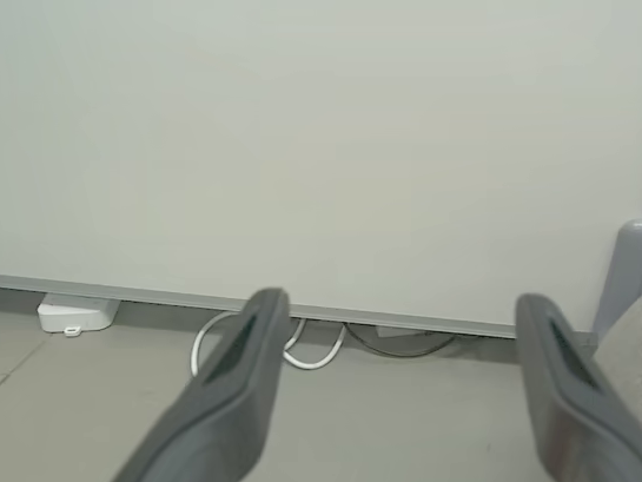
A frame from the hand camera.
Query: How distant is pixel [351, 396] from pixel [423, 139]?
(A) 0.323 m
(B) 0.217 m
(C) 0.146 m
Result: A
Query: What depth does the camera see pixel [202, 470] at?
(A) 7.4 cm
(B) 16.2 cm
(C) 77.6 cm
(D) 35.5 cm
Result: A
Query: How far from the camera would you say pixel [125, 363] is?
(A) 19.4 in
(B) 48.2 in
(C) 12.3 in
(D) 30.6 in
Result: D
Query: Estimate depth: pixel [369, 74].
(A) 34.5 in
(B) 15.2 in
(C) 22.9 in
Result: C
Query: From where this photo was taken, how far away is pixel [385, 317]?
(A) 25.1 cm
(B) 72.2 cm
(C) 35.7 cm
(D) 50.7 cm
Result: B
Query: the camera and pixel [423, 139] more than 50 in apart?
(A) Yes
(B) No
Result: B
